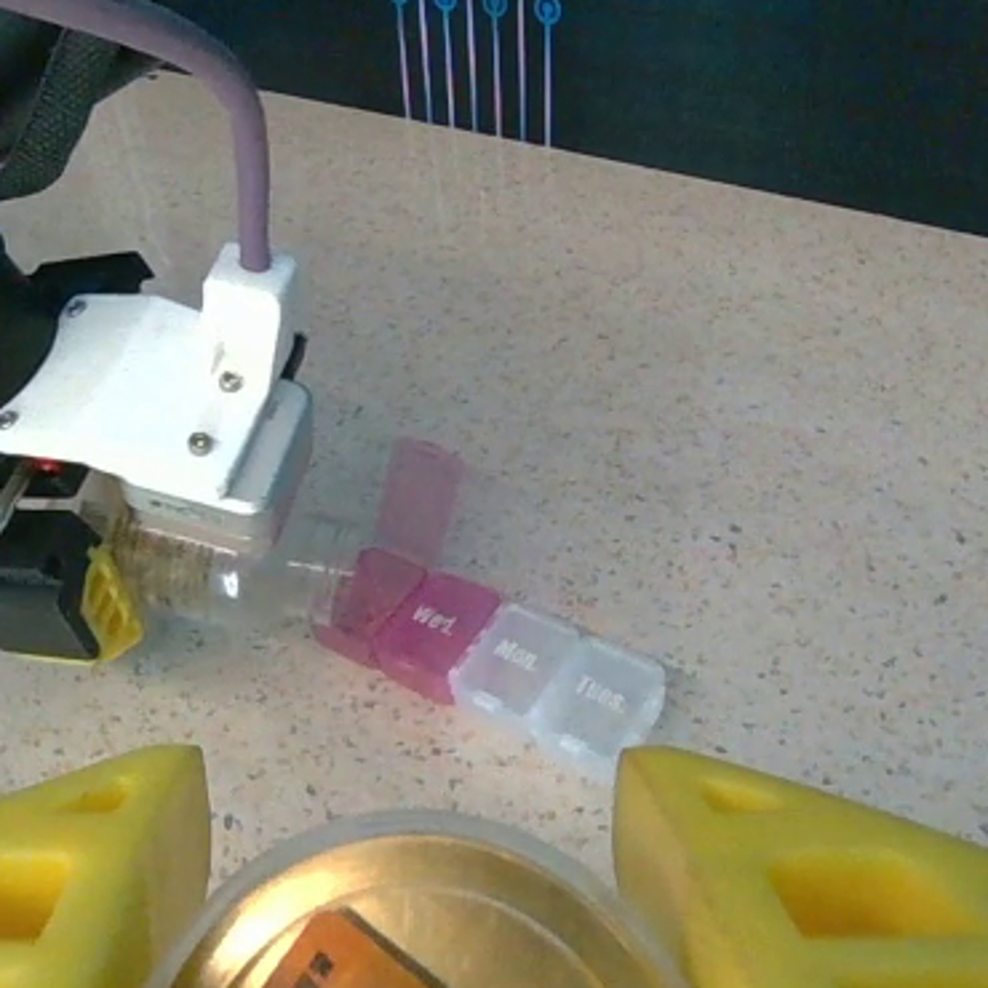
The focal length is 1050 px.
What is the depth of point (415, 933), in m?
0.073
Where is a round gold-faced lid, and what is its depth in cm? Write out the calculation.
Pixel: (409, 938)
Opposite edges: (190, 926), (642, 926)
Size in the image = 642 - 190 = 452 px
True size ≈ 3.1 cm
Distance = focal length * true size / size in the image = 1050 * 3.1 / 452 = 7.2 cm
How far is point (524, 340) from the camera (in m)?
0.497
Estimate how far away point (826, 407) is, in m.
0.437
